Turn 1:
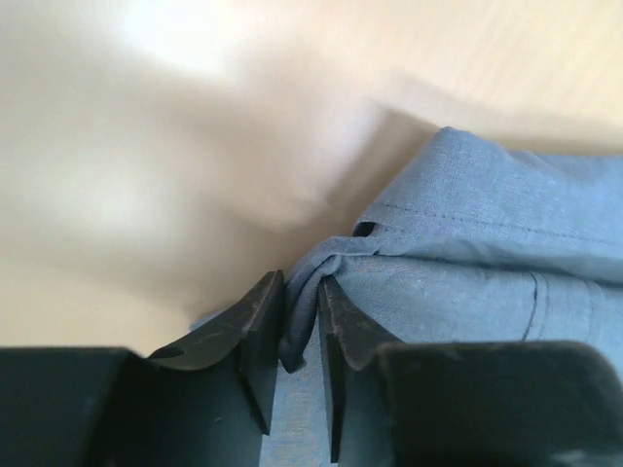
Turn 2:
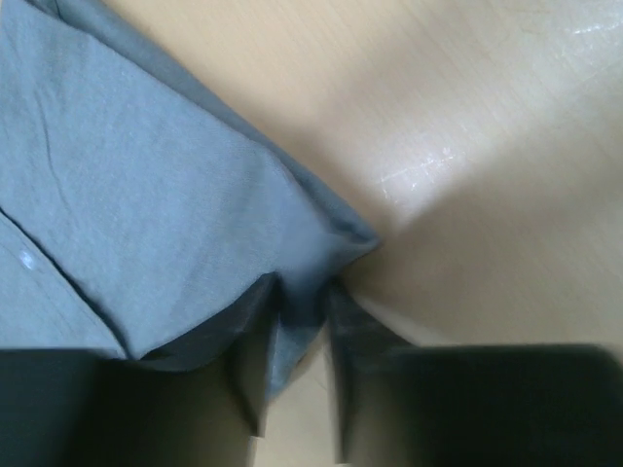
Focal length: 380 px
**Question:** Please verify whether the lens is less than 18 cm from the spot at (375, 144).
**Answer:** Yes

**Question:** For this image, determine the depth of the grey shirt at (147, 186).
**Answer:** About 16.2 cm

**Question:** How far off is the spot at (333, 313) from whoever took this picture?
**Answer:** About 10.1 cm

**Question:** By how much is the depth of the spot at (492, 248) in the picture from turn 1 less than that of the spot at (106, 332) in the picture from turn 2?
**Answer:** 3.9 cm

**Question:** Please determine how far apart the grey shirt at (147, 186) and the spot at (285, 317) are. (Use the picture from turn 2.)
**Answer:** About 8.2 cm

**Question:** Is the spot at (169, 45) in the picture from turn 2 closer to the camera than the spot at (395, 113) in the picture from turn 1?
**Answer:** No

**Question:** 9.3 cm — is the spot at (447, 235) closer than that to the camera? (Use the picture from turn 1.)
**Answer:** No

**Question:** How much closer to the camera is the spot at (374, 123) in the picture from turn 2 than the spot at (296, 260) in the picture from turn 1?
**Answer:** 2.4 cm

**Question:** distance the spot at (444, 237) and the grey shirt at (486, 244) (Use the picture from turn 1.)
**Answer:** About 1.9 cm

